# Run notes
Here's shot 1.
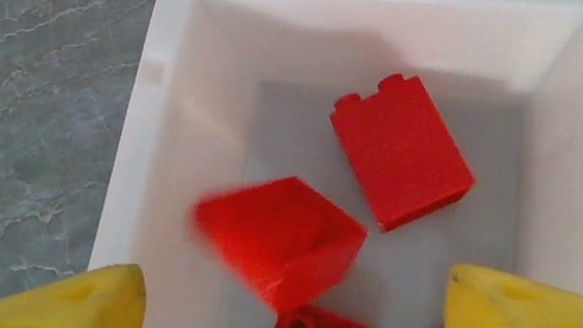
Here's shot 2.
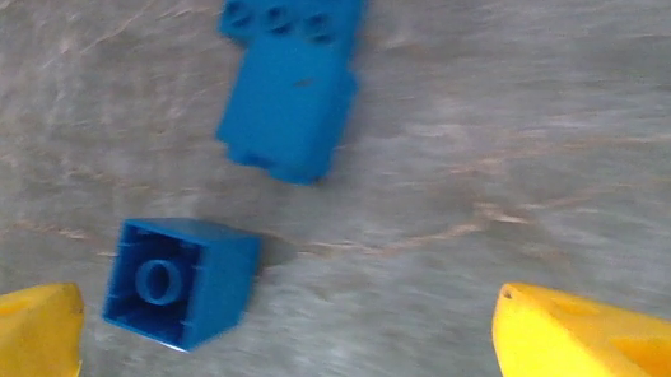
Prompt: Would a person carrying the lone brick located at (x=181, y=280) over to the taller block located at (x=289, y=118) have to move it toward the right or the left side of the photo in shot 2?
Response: right

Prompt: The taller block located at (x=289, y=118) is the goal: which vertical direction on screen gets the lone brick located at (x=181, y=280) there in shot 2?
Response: up

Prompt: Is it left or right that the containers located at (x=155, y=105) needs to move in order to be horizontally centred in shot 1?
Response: right

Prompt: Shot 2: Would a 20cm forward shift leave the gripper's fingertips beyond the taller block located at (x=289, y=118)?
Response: yep

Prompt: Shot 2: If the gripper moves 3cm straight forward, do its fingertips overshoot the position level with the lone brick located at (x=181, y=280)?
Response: nope

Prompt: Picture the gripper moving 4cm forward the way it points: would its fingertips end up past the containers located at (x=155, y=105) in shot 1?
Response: nope

